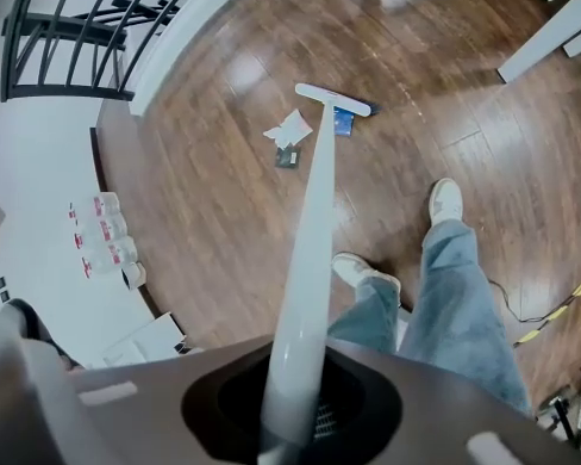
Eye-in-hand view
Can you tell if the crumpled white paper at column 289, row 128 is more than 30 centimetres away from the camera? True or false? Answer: True.
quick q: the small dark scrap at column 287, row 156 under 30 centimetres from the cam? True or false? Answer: False.
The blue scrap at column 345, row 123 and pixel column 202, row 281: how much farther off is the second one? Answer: 55 centimetres.
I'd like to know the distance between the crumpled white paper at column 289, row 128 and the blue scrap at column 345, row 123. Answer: 20 centimetres.
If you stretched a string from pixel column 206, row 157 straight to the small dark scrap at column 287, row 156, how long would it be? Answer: 44 centimetres.
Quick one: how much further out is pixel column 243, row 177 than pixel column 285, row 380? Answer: 68 centimetres.
